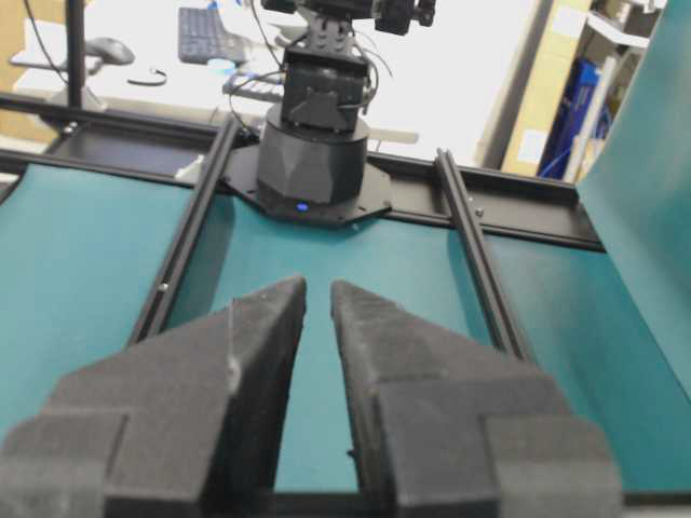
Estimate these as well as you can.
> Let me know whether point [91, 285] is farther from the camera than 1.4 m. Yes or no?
No.
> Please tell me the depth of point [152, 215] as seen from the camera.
About 0.749 m.
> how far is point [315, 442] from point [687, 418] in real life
I get 0.339 m.
